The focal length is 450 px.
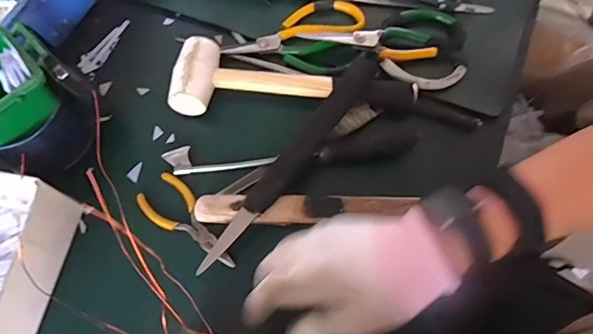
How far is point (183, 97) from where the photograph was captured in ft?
1.533

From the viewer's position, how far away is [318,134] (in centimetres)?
46.0

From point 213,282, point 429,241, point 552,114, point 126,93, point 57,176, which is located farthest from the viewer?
point 552,114

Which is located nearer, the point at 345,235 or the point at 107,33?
the point at 345,235

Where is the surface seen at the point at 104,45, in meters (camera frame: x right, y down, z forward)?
(-0.236, -0.150, 0.554)

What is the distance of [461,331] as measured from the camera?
0.545m

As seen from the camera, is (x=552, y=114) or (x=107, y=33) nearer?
(x=107, y=33)

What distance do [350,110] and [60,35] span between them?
14.36 inches

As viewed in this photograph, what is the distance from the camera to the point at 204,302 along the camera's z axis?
1.339ft

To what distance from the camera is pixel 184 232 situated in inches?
17.64

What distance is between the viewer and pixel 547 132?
3.385ft

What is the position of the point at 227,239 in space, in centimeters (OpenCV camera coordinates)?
(-6.7, 7.0, 43.5)

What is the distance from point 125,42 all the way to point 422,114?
1.207ft

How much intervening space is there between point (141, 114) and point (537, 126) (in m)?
0.899

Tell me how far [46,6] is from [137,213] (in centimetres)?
26.2

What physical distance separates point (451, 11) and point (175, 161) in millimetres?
362

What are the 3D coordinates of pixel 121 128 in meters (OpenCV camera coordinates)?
(-0.195, -0.043, 0.500)

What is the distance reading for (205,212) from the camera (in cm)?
44.1

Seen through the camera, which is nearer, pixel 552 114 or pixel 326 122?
pixel 326 122

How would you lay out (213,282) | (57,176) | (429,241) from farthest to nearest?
(57,176) → (213,282) → (429,241)

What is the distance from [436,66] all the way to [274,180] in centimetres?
22.8

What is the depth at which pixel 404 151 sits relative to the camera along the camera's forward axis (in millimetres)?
484

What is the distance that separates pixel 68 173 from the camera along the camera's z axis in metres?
0.474
